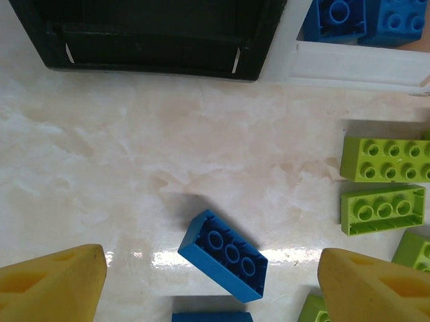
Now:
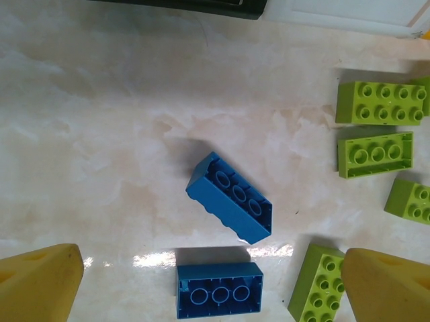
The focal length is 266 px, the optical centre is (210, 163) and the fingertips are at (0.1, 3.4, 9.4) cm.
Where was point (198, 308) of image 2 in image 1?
out of view
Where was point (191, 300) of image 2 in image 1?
out of view
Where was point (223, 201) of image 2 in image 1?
[214, 266]
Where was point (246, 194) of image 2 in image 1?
[240, 252]
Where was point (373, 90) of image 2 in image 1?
[381, 148]
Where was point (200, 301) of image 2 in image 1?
out of view
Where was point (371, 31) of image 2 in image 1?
[380, 90]
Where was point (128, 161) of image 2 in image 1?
[125, 215]
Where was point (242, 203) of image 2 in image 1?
[234, 265]
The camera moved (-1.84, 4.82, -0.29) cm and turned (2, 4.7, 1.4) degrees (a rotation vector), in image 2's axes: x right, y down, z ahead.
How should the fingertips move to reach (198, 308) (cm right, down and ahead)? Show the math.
In image 1: out of view, so can't triangulate
Depth by eye ≈ 19.3 cm
Right of the camera ≈ -0.9 cm
Down from the camera ≈ 10.7 cm
From the fingertips = (right, down, depth) − fingertips = (-0.9, 10.7, 19.3) − (0.1, 3.4, 9.4) = (-1.0, 7.3, 9.9) cm
Is that point where the fingertips would close? no
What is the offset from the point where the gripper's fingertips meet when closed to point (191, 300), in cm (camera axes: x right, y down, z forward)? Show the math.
In image 1: out of view, so can't triangulate
Depth by eye ≈ 19.4 cm
Right of the camera ≈ -1.4 cm
Down from the camera ≈ 10.2 cm
From the fingertips = (right, down, depth) − fingertips = (-1.4, 10.2, 19.4) − (0.1, 3.4, 9.4) = (-1.5, 6.8, 10.0) cm
Is that point where the fingertips would close? no
